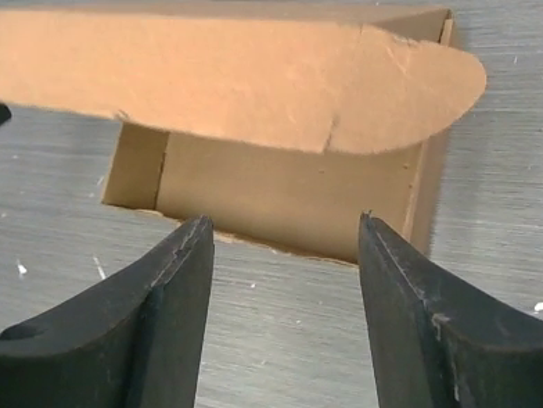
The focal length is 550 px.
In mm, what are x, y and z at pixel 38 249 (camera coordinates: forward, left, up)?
(569, 239, -45)

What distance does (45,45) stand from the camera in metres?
0.281

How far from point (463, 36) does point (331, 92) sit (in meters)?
0.267

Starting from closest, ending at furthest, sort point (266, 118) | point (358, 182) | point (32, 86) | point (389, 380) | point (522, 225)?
point (389, 380) → point (266, 118) → point (32, 86) → point (522, 225) → point (358, 182)

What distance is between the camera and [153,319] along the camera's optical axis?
0.090 meters

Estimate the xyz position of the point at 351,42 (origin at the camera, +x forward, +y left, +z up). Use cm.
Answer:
(20.1, -3.0, 6.1)

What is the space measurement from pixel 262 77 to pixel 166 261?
12.5cm

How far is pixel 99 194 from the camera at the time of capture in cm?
54.6

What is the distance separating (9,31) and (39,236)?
1.038ft

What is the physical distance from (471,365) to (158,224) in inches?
18.47

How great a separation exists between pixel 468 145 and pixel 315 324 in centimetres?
18.1

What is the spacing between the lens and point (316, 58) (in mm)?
206

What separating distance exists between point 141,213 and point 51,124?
0.184 metres

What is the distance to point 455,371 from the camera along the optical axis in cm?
6.4

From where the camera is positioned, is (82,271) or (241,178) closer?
(241,178)

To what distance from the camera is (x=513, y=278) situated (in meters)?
0.376

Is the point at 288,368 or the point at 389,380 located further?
the point at 288,368

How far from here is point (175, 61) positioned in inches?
9.55

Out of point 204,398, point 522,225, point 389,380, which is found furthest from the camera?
point 204,398

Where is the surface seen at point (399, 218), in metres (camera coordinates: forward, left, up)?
(0.413, -0.098, -0.011)

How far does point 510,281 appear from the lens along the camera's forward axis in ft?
1.236

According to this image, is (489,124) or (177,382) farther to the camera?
(489,124)

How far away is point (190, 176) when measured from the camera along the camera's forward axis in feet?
1.642
